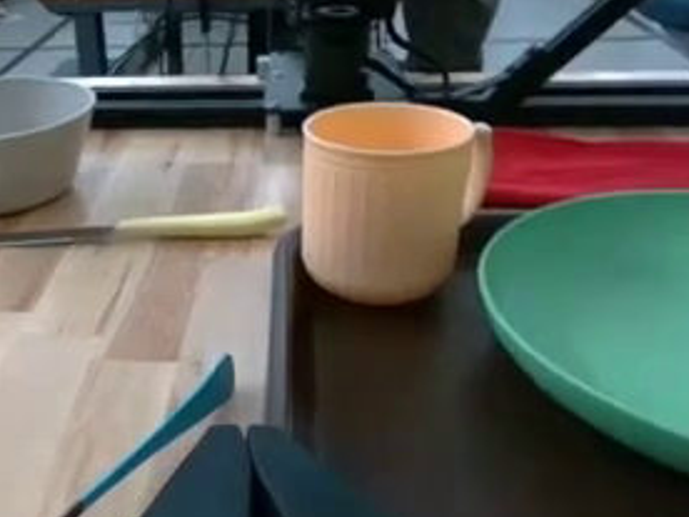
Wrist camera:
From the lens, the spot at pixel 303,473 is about 8.8 centimetres away.
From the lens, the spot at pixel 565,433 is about 35.7 centimetres away.
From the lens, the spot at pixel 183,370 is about 39.1 centimetres away.
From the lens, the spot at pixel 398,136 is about 46.4 centimetres away.
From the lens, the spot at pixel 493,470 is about 33.3 centimetres away.
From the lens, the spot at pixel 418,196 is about 41.2 centimetres away.
